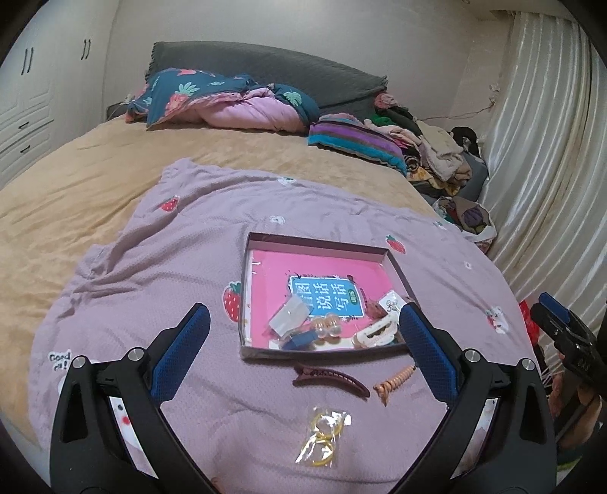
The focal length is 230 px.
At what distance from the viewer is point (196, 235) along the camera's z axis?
393 millimetres

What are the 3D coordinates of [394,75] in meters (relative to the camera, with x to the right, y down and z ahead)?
(0.885, -1.613, 1.715)

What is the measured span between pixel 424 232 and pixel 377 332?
1.601 ft

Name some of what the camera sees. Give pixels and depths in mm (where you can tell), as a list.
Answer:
- dark red hair clip (335, 379): 273 mm
- orange spiral hair tie (393, 382)
- shallow pink-lined box (262, 240): 431 mm
- lilac strawberry blanket (171, 274): 325 mm

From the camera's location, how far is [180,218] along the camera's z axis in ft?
1.425

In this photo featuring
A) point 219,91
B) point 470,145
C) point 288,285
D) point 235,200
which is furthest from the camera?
point 470,145

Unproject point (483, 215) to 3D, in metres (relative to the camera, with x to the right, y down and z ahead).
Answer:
(1.377, -0.203, 1.381)

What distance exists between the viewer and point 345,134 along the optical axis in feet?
3.773

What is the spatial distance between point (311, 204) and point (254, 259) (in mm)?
267

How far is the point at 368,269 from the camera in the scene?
47.7 cm

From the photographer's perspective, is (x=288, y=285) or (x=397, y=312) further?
(x=288, y=285)

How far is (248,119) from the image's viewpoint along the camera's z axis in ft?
3.591

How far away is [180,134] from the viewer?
92.6 cm

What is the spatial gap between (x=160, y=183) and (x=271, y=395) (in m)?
0.565

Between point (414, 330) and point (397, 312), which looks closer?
point (414, 330)

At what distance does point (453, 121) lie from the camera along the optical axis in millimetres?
1777

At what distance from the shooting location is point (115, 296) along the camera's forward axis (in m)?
0.266

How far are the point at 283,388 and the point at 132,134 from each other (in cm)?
126.0
